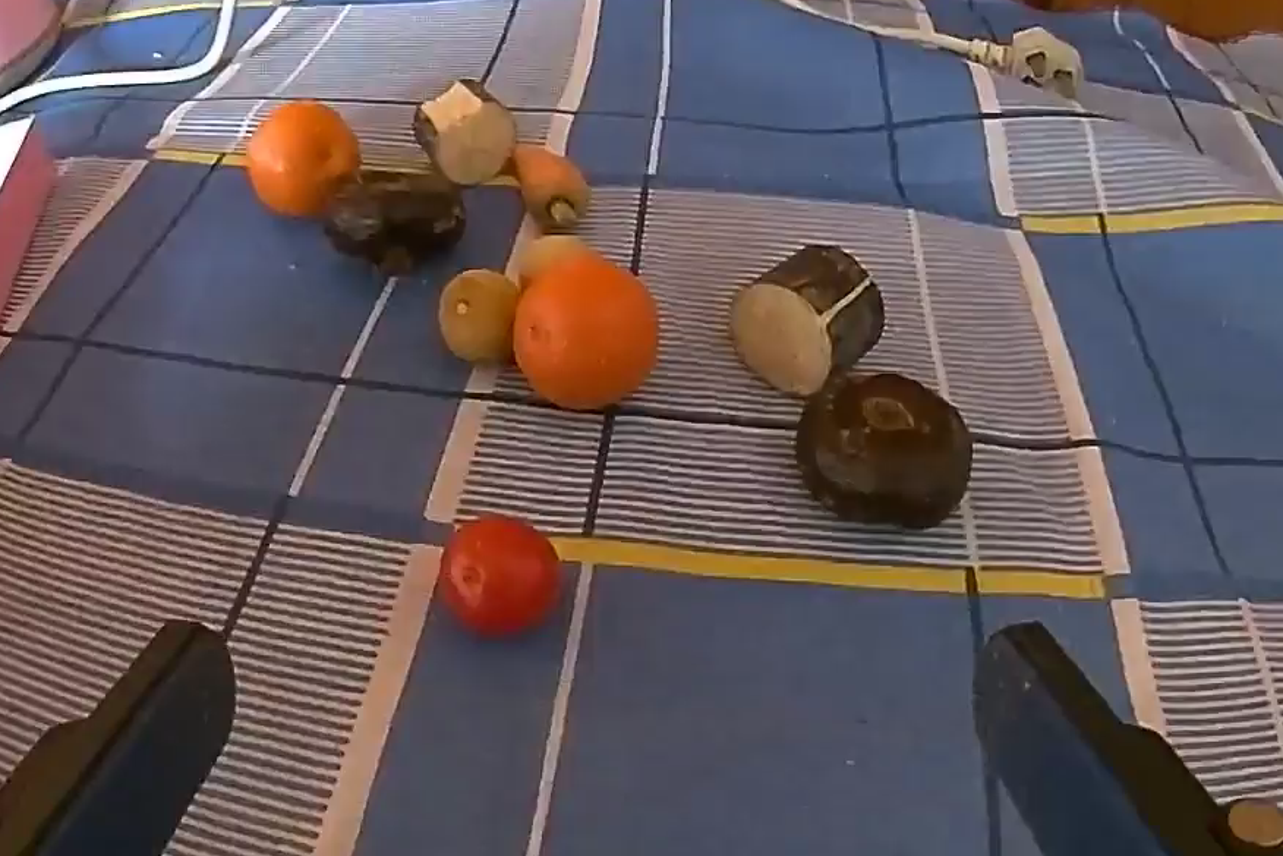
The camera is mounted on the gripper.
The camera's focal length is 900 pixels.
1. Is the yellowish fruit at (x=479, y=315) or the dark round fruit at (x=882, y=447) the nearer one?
dark round fruit
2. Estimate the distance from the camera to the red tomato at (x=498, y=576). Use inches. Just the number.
7.2
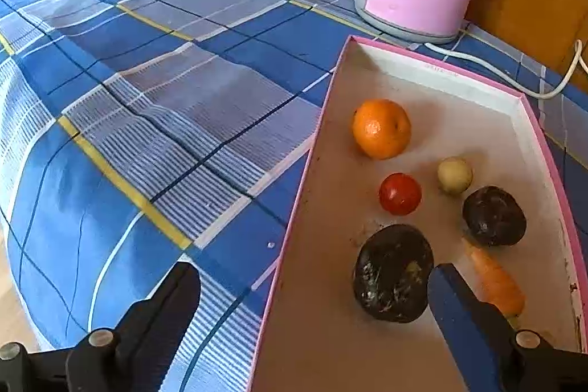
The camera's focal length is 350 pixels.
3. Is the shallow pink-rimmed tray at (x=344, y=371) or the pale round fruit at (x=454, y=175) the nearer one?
shallow pink-rimmed tray
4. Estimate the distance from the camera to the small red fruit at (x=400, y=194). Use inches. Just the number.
7.8
